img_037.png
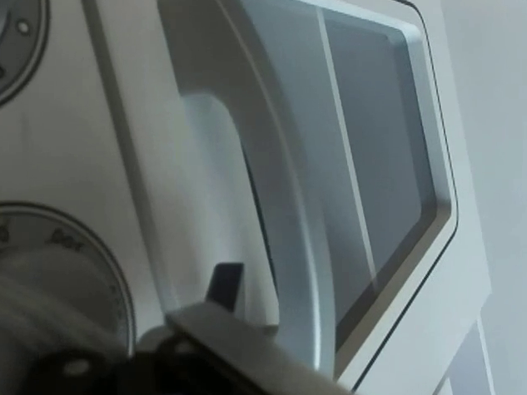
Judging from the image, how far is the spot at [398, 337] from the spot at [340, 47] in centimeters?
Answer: ~14.0cm
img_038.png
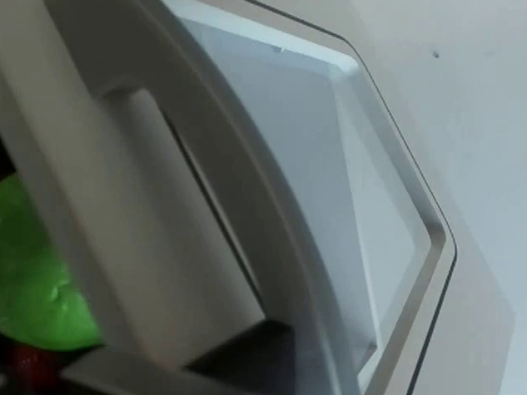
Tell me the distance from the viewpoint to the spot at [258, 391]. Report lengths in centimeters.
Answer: ~9.0cm
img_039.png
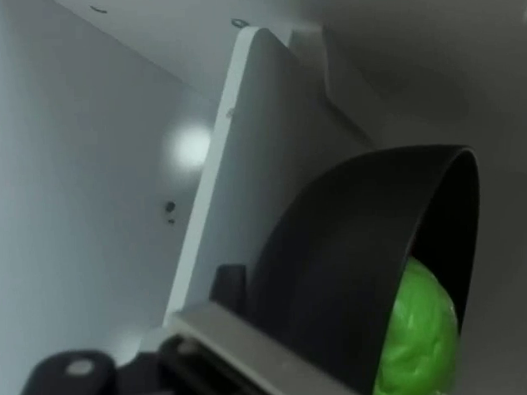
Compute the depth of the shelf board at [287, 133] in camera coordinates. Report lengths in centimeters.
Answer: ~24.6cm
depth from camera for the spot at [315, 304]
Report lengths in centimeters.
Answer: ~20.1cm
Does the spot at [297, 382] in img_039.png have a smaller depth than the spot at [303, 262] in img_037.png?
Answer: Yes
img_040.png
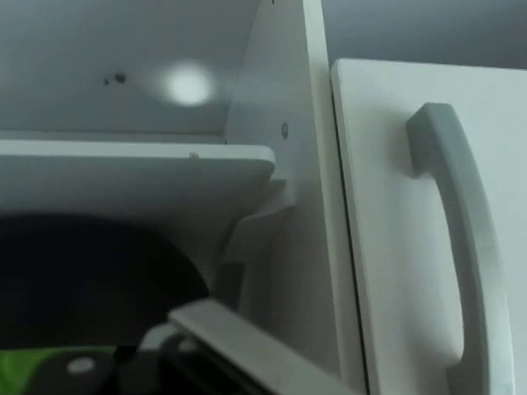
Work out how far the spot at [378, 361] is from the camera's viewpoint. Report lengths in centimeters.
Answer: ~20.8cm
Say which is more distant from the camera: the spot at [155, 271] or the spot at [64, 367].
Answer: The spot at [155, 271]
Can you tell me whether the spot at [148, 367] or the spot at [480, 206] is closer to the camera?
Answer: The spot at [148, 367]
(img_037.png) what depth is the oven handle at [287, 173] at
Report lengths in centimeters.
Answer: ~16.2cm
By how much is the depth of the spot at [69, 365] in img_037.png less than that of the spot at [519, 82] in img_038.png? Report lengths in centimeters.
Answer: 30.6cm
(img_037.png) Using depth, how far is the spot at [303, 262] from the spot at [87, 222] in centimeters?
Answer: ~5.8cm
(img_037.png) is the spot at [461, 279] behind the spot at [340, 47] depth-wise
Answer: Yes
